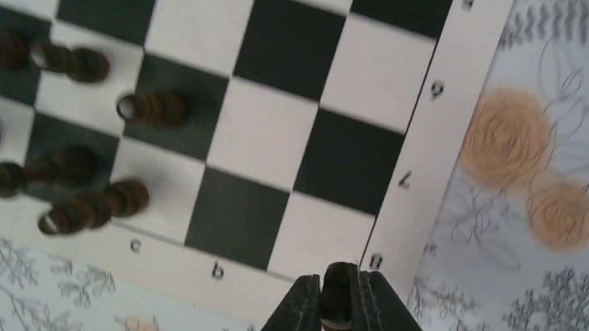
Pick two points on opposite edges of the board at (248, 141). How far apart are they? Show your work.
Actual size ≈ 19.1 cm
Edge pixels: (2, 141), (461, 141)
Size in pixels = 461 − 2 = 459 px
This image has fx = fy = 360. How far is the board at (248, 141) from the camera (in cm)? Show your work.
Distance = focal length × actual size ÷ size in pixels = 360 × 19.1 ÷ 459 = 15.0 cm
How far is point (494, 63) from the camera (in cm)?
14.2
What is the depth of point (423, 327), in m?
0.15
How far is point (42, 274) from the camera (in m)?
0.16
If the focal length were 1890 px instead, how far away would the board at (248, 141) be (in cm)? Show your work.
Distance = focal length × actual size ÷ size in pixels = 1890 × 19.1 ÷ 459 = 78.6 cm
